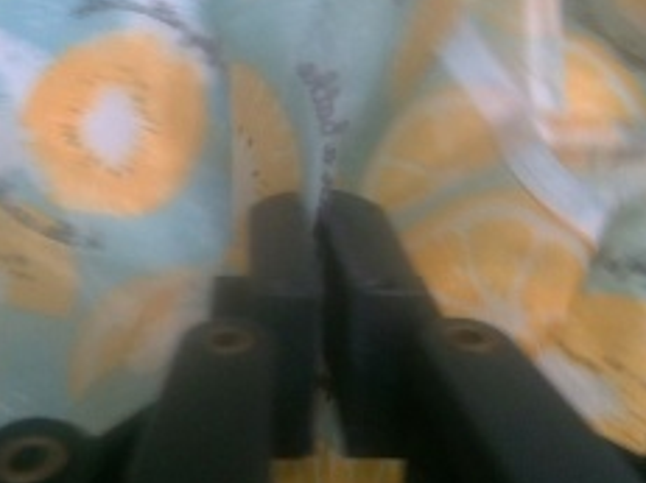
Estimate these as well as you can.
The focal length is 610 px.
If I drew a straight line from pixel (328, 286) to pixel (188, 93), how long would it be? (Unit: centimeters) 7.0
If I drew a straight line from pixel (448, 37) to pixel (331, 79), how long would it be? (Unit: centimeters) 2.6
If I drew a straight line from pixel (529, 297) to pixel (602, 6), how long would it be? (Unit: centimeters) 7.5
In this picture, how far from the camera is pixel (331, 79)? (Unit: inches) 4.7
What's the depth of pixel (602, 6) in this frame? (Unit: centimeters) 13.8
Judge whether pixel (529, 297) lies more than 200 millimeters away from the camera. no
